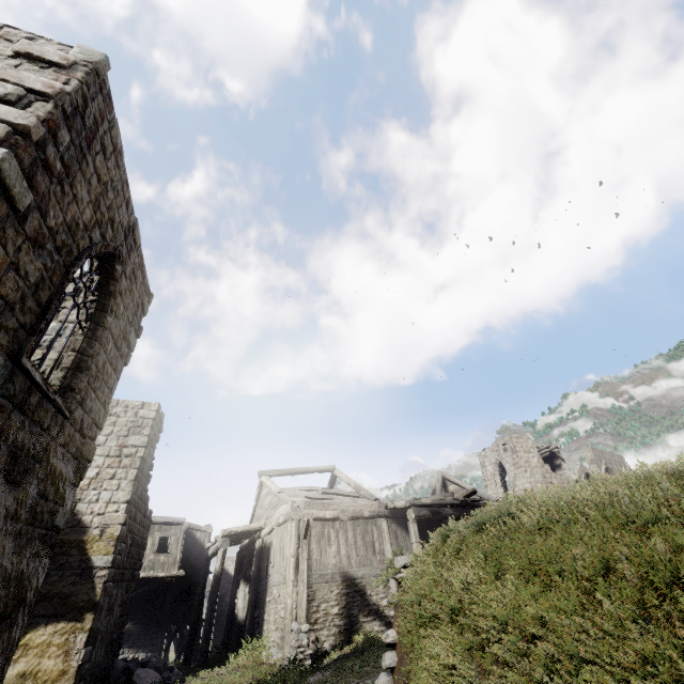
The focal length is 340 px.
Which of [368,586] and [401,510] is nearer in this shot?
[368,586]

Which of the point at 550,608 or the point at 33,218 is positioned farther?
the point at 33,218

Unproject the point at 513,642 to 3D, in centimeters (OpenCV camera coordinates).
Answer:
(130, 228, 260)

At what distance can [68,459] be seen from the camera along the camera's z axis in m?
6.54

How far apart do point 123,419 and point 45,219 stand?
479 inches

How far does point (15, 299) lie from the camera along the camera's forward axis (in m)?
4.34

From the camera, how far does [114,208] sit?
22.2 ft

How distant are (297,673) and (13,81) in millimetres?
14528

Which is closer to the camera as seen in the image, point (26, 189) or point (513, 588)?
point (513, 588)

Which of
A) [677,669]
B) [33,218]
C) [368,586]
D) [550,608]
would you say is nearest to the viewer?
[677,669]

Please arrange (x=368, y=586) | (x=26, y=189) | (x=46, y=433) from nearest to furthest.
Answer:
(x=26, y=189)
(x=46, y=433)
(x=368, y=586)

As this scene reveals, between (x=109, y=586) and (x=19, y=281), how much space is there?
12.8 metres

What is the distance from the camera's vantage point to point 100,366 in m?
7.33

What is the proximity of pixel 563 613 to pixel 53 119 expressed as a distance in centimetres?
756

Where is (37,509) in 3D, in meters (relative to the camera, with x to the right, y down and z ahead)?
(-5.08, 2.79, 5.71)

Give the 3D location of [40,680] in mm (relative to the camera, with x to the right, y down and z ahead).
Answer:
(-8883, 9952, 10062)

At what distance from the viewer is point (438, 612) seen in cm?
356

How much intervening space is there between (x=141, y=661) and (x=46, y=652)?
225 inches

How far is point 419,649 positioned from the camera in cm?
409

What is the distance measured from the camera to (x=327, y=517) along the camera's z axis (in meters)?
16.4

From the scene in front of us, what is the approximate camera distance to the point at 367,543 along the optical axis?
1664 cm

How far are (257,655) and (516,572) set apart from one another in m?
15.2

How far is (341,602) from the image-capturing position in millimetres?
14570
